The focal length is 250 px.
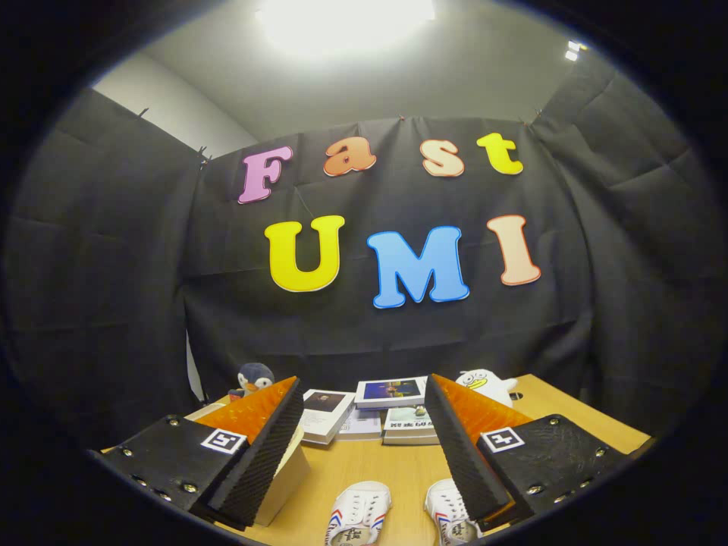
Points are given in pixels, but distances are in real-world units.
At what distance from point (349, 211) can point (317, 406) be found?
82.3 cm

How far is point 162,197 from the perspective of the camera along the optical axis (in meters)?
0.868

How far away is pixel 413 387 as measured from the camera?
63.7 centimetres

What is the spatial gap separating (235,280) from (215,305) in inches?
7.26

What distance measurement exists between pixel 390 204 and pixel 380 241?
18.3 cm

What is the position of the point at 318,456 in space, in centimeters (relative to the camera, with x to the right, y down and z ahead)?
(-11.0, 49.7, 42.6)

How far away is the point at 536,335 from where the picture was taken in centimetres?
76.8

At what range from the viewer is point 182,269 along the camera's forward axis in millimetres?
1038

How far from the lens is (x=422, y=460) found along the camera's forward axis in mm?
379

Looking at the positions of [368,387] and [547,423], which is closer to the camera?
[547,423]

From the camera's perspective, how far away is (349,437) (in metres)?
0.498

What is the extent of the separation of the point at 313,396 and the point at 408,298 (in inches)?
20.63

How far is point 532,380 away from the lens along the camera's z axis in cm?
64.6

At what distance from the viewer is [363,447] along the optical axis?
1.515 ft

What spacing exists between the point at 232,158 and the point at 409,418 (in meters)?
1.559

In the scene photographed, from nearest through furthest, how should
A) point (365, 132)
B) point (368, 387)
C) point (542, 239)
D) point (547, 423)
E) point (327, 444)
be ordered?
1. point (547, 423)
2. point (327, 444)
3. point (368, 387)
4. point (542, 239)
5. point (365, 132)

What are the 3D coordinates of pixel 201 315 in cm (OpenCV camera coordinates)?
(-79.4, 22.6, 101.4)

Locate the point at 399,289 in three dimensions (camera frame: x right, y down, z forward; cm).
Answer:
(13.3, 7.0, 92.9)

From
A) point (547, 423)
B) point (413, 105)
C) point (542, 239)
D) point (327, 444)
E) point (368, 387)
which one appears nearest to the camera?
point (547, 423)

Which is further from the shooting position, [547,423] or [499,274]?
[499,274]

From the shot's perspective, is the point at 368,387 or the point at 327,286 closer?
the point at 368,387

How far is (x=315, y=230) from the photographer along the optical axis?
100.1 cm

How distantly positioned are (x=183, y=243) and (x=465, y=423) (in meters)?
1.385
